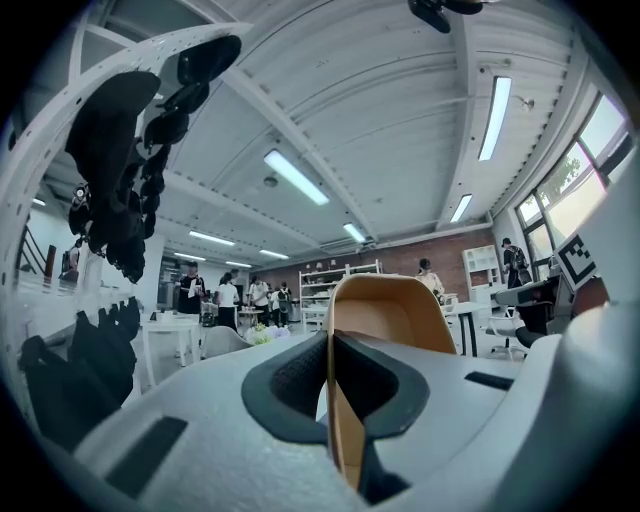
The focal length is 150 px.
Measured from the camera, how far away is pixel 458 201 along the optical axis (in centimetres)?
278.1

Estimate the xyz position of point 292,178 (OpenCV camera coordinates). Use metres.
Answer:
(-0.421, -1.010, 1.804)

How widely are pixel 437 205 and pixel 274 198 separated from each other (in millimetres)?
3661

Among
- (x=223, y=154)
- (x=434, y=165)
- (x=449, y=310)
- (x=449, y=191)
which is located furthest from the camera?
(x=449, y=191)

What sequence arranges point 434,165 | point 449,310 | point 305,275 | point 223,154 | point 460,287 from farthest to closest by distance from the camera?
1. point 305,275
2. point 460,287
3. point 434,165
4. point 223,154
5. point 449,310

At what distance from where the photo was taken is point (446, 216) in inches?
133.43

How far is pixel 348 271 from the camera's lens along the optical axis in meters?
4.743

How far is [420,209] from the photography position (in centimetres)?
320.8

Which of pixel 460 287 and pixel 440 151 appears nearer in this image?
pixel 440 151

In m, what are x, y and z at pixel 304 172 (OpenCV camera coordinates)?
(-0.319, -1.303, 2.153)

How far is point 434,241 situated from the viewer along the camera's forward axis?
413.9cm

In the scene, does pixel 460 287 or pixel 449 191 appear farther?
pixel 460 287

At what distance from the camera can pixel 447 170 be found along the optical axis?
1.978m

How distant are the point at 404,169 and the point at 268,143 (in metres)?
2.066

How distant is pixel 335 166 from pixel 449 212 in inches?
129.74

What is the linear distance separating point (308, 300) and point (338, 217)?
10.350ft

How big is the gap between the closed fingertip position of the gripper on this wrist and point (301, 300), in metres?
5.436

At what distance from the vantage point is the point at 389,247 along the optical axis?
4.774 metres

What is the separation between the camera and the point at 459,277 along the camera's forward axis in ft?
11.742

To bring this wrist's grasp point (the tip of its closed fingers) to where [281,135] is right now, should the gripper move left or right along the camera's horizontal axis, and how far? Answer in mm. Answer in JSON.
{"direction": "left", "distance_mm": 536}

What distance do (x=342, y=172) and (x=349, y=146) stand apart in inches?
19.19

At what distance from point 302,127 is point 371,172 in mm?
1276

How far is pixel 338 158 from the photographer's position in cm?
193.1

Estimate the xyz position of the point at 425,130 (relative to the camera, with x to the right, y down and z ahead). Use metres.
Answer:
(1.280, -1.613, 1.379)

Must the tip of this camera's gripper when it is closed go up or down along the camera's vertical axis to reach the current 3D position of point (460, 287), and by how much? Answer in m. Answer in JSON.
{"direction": "down", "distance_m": 0.854}

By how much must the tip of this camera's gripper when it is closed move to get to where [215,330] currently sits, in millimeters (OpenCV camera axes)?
(-940, 577, 937)
